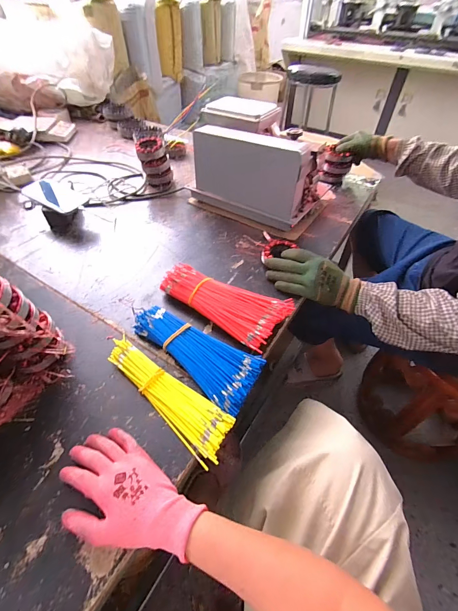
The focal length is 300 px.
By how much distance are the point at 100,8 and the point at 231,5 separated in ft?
3.422

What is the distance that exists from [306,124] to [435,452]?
1.928m

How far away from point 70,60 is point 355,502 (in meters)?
1.803

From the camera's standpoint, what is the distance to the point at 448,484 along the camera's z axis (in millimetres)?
815

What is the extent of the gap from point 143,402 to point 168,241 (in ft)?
1.390

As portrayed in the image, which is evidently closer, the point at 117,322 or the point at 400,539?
the point at 400,539

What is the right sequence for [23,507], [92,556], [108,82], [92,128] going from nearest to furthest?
[92,556], [23,507], [92,128], [108,82]

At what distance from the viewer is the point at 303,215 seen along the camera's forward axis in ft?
2.465

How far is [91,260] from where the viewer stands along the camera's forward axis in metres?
0.678

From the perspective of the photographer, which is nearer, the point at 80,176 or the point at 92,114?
the point at 80,176

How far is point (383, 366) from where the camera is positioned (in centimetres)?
102.2

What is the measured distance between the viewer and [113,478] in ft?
1.162

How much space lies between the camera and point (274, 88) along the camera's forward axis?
7.585 feet

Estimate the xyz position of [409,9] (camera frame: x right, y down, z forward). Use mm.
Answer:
(1179, -1936, 1931)

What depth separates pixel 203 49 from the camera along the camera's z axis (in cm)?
189.4

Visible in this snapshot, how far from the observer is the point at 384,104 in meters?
2.127

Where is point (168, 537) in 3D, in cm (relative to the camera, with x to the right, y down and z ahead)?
(-6.5, 24.8, 31.5)

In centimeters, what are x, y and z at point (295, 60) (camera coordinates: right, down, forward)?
(47.9, -176.0, 212.6)

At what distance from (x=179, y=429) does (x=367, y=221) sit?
877 millimetres

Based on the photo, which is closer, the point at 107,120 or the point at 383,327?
the point at 383,327

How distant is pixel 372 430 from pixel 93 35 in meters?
1.881

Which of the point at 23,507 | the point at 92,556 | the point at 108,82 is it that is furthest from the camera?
the point at 108,82

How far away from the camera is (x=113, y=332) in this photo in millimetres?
542
